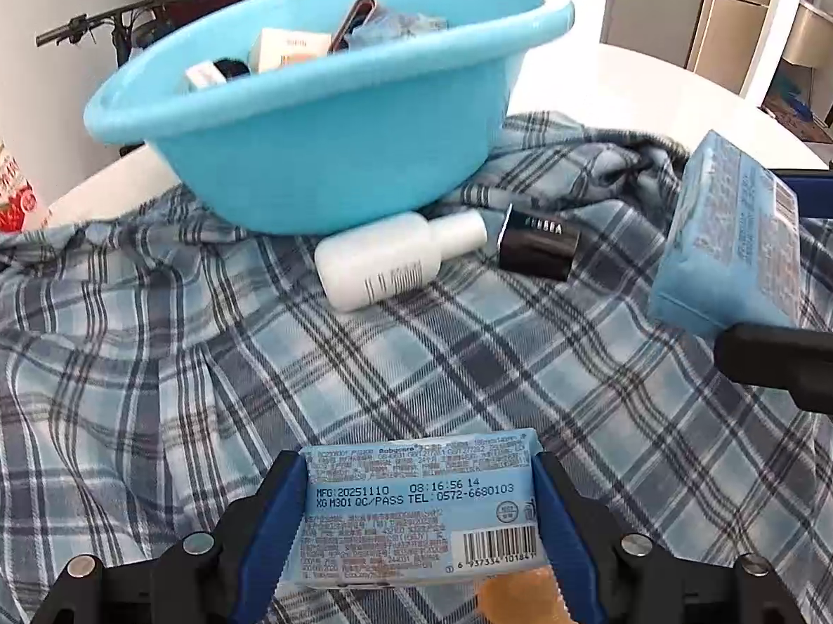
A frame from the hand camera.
Input: the black cap at pixel [538, 248] how wide
Output: About 4cm
Input: In three-dimensional space, how far apart are the turquoise basin at pixel [313, 174] and the black cap at pixel [538, 248]?
Output: About 12cm
Input: So how far away from us is the plaid cloth at pixel [138, 363] in this picture?
Output: About 22cm
Input: At what distance from the camera does the white bottle at pixel [390, 265] appear?
Output: About 21cm
Input: Say the depth of the light blue wipes pack at pixel [418, 507].
Output: About 11cm
